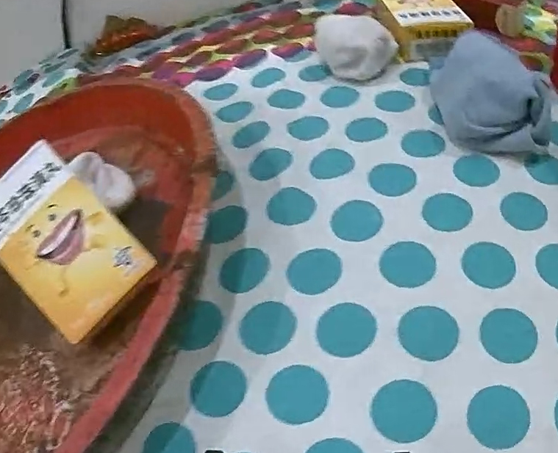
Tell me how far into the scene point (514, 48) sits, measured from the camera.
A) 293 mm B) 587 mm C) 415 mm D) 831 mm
A

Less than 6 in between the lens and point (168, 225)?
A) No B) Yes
A

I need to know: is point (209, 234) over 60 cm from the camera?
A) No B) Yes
A

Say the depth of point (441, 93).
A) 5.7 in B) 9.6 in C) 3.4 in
B

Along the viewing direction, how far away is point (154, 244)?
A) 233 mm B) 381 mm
A

